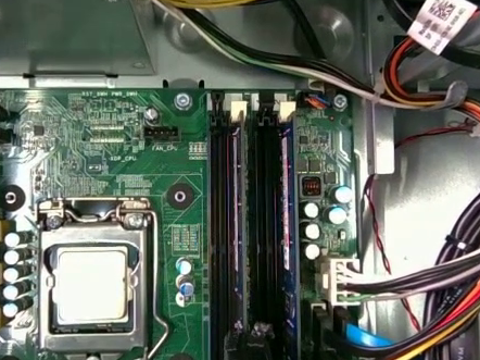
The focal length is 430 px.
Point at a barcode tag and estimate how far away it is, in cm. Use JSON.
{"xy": [441, 17], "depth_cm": 12.8}
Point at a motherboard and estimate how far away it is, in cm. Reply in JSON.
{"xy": [165, 165], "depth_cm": 19.6}
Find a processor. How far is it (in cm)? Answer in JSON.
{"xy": [90, 286], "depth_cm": 18.5}
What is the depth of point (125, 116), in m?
0.20
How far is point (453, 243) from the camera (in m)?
0.15
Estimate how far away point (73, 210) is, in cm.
19.0
